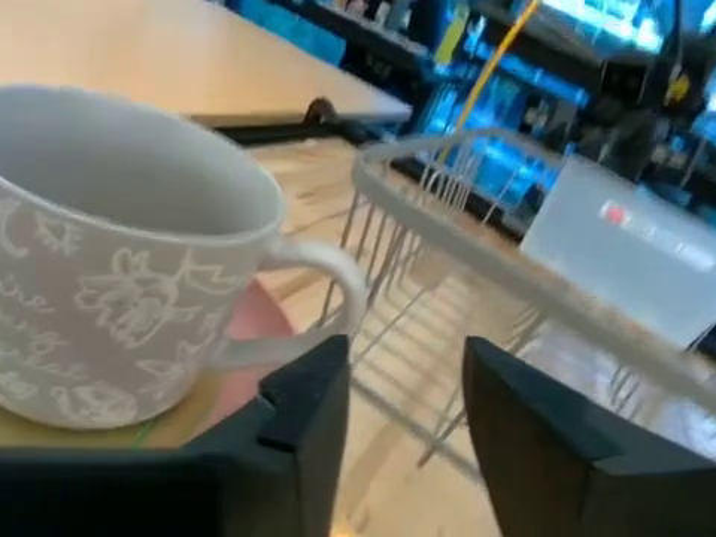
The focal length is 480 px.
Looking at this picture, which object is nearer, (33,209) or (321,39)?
(33,209)

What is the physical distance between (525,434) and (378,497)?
0.20 meters

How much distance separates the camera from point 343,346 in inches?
3.82

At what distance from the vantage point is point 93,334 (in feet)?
0.47

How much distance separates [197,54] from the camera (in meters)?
0.86

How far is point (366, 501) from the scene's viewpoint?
240 mm

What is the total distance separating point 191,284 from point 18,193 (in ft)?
0.16

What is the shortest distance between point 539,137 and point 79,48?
23.44 inches

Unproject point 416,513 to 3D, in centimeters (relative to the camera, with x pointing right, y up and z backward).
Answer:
(3.0, -12.7, -24.7)

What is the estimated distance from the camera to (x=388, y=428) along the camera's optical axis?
0.29m

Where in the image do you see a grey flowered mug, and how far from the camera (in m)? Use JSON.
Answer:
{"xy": [93, 269], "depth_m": 0.131}

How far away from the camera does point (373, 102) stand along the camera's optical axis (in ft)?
3.93

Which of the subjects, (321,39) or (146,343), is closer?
(146,343)

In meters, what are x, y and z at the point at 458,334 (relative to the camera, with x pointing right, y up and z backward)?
(0.086, -0.057, -0.415)

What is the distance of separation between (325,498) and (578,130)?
0.53 m

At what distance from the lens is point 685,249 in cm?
43.1

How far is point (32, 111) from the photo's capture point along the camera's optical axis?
6.87 inches

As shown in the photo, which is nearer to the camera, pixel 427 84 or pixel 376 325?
pixel 376 325
